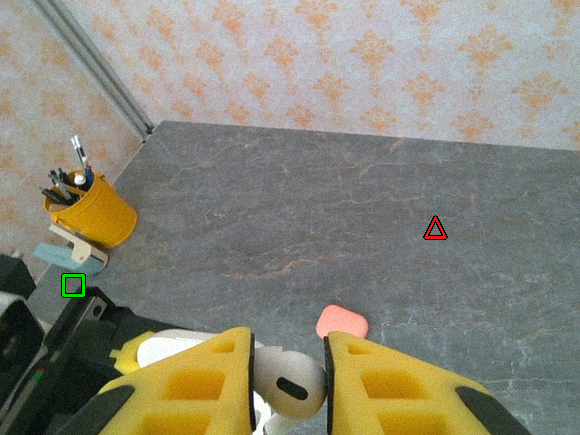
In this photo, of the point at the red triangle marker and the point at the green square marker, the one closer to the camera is the point at the red triangle marker.
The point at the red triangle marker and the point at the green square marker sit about 598 mm from each other.
